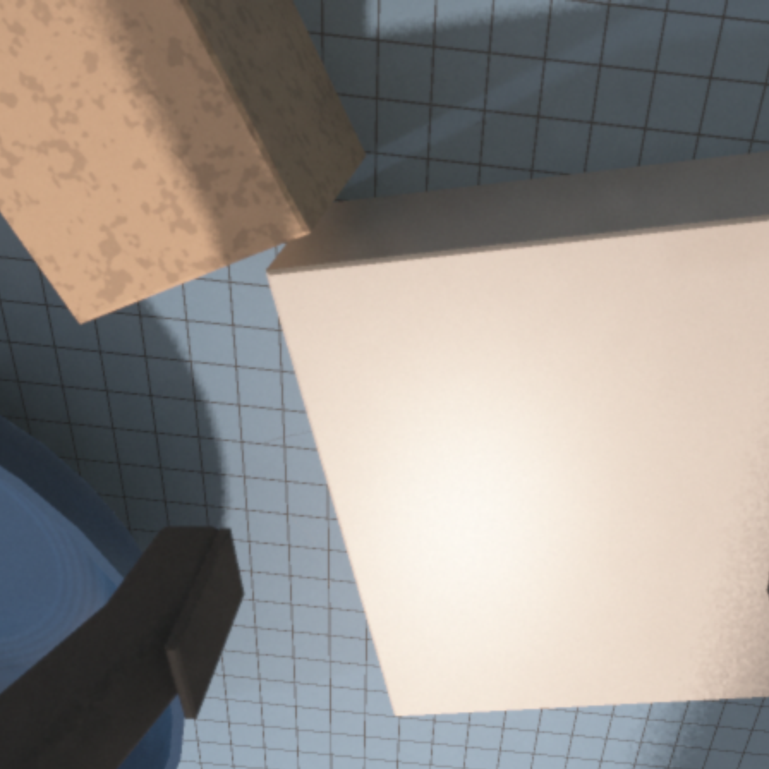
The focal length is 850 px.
[INFO] Image up/down needed from the tool axis for the box at x=148, y=136: up
[INFO] Image up/down needed from the tool axis for the point at x=54, y=172: up
[INFO] Image up/down needed from the tool axis for the point at x=694, y=677: down
[INFO] TCP delta to the box at x=598, y=416: right: 19 mm / up: 0 mm / forward: 44 mm
[INFO] range to the point at x=155, y=478 from gripper tips: 144 mm
